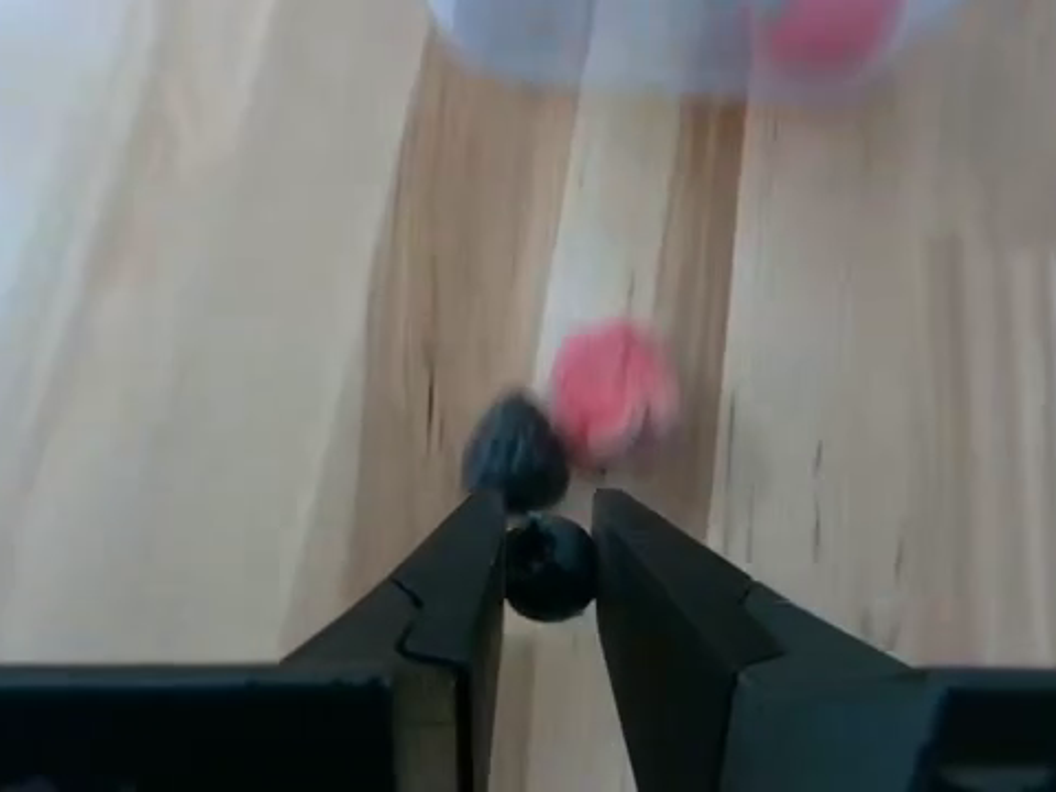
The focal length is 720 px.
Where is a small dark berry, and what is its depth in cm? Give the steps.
Location: (551, 570)
Edge pixels: (551, 515), (551, 621)
Span in pixels = 621 − 515 = 106 px
Real span ≈ 1.4 cm
Depth = focal length × real span ÷ span in pixels = 720 × 1.4 ÷ 106 = 9.5 cm
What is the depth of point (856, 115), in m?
0.184
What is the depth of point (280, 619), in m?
0.154
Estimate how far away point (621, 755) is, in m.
0.147
